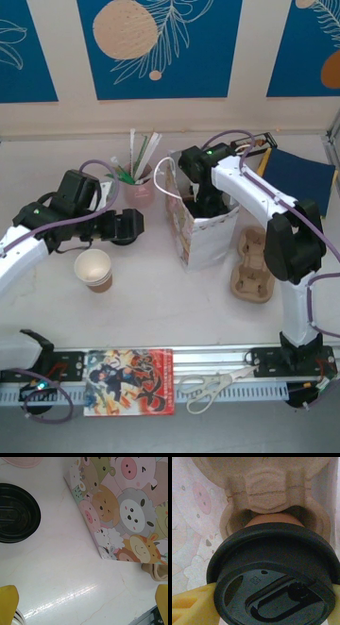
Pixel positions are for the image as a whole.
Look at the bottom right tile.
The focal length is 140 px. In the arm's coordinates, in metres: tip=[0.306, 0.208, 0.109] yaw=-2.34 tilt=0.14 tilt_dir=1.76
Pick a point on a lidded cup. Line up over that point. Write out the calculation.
Lidded cup: pixel (276, 562)
Spot straight below the gripper: (274, 590)
Gap right in the image ≈ 0.002 m
Gap up in the image ≈ 0.035 m
Image right, in the arm's axes = (cos(yaw), sin(yaw)) = (cos(-2.34), sin(-2.34)) = (-0.696, -0.718)
Image up, in the arm's axes = (-sin(yaw), cos(yaw)) = (0.718, -0.696)
Move = gap right × image right + gap up × image up = 0.002 × (-0.696, -0.718) + 0.035 × (0.718, -0.696) = (0.024, -0.026) m
Target = tip + move = (0.306, 0.208) + (0.024, -0.026) = (0.330, 0.182) m
Distance to move = √(0.024² + (-0.026)²) = 0.035 m
Already lined up (within 0.02 m)? 0.035 ≥ 0.02, so no
